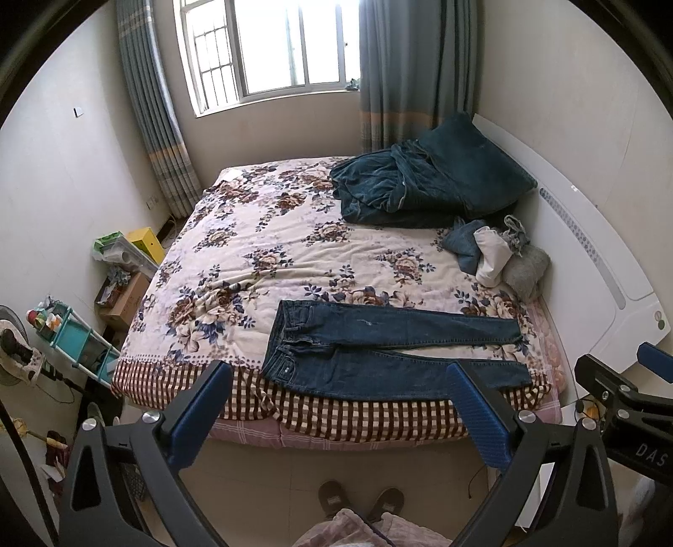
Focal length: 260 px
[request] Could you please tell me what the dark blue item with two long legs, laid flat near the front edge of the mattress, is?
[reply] A pair of jeans
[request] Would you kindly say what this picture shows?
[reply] The picture shows a bedroom seen from above, with robotic grippers in the foreground and clothing laid out on a bed.
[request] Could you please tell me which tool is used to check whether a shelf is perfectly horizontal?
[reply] A spirit level
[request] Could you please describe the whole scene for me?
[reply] A large bed with a flowery cover stands in a pale-walled room, below a bright window with grey-blue curtains. A pair of jeans is spread out on the bed, with a dark teal bundle and some smaller bunched items near the white headboard. Boxes and a small teal rack sit along the left wall, and black gripper arms with blue pads reach in from the bottom and right.
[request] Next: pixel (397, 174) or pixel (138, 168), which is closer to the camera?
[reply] Pixel (397, 174).
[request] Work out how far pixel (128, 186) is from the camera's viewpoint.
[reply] About 1.57 m.
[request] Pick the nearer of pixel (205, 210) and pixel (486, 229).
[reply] Pixel (486, 229).
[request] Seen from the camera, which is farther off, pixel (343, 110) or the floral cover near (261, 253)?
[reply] Pixel (343, 110).
